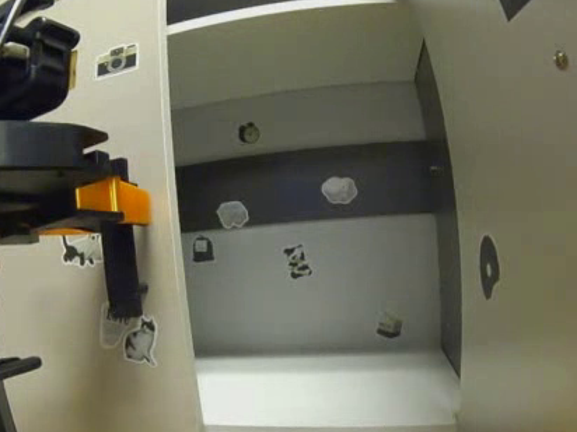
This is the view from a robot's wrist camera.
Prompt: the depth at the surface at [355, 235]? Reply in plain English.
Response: The scene depth at the surface at [355, 235] is 649 mm.

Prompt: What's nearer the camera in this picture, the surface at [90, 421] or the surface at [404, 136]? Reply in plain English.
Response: Of the surface at [90, 421] and the surface at [404, 136], the one in front from the camera's view is the surface at [90, 421].

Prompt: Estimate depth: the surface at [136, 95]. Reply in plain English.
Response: The surface at [136, 95] appears at a camera distance of 403 mm.

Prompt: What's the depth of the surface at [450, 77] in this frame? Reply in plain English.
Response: The scene depth at the surface at [450, 77] is 311 mm.

